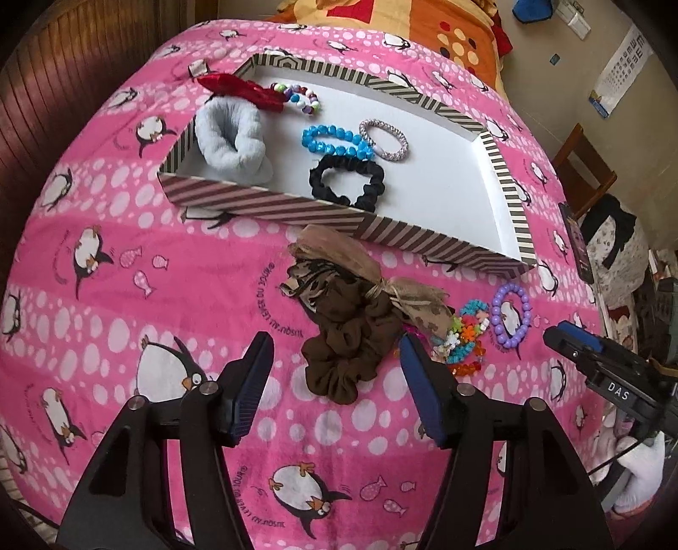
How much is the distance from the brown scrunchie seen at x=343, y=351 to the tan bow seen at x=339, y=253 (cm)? Roughly 5.6 centimeters.
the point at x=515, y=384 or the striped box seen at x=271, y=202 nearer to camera I'd say the striped box seen at x=271, y=202.
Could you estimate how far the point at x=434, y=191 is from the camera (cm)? Depth: 24.5 centimeters.
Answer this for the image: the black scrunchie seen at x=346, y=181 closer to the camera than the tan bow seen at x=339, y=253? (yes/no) no
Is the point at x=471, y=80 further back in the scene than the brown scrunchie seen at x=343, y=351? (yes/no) yes
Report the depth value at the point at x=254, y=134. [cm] 15.8 centimeters from the camera.
